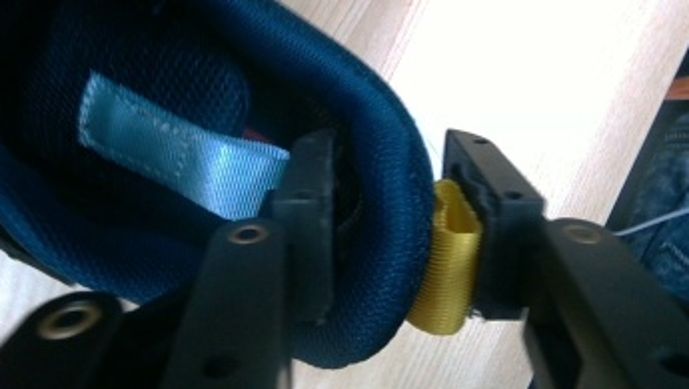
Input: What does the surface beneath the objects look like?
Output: Pale, light wood grain
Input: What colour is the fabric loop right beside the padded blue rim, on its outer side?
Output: Yellow
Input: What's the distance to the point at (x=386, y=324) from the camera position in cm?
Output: Approximately 8.9 cm.
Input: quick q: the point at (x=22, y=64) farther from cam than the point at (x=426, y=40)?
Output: No.
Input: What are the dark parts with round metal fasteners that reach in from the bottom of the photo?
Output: Gripper fingers
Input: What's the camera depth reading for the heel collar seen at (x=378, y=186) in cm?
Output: Approximately 8.9 cm.
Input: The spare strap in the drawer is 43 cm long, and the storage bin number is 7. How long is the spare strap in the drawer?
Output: The spare strap in the drawer is 43 cm long.
